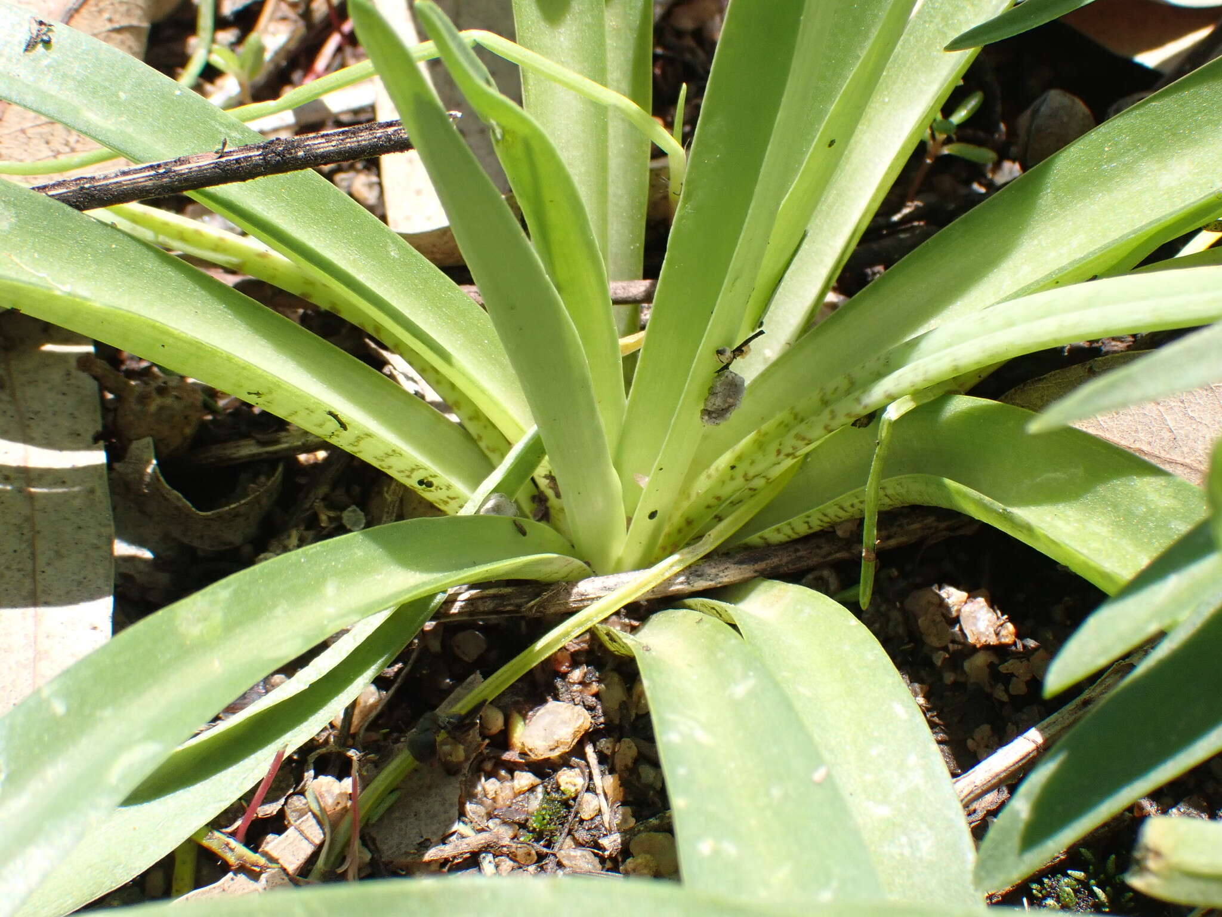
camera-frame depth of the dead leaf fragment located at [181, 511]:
23.0 cm
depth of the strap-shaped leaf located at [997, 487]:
17.7 cm
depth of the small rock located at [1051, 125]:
25.1 cm
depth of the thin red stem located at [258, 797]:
19.4 cm
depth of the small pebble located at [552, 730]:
20.5 cm
